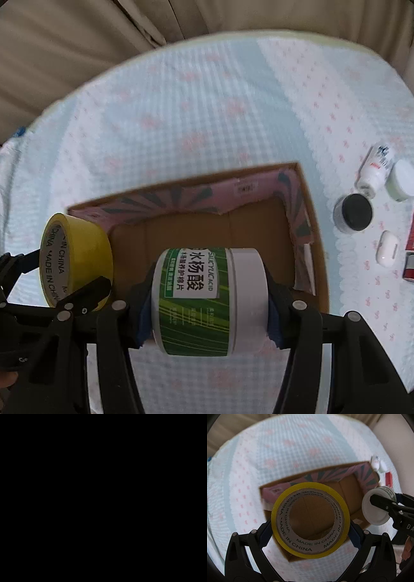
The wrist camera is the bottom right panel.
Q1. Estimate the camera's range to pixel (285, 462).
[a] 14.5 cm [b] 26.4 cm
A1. b

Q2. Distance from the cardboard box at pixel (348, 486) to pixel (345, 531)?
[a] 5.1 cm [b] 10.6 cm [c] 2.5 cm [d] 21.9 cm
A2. d

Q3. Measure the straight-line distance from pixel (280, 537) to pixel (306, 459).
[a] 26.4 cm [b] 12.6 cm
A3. a

